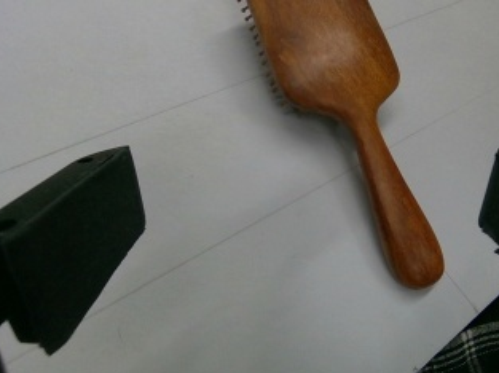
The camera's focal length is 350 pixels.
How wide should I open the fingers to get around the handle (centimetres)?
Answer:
The width across the handle works out to 2.4 cm.
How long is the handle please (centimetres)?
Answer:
The span of the handle along its longest direction is 9.8 cm.
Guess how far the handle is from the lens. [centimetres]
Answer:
The handle sits 18.3 cm from the camera.
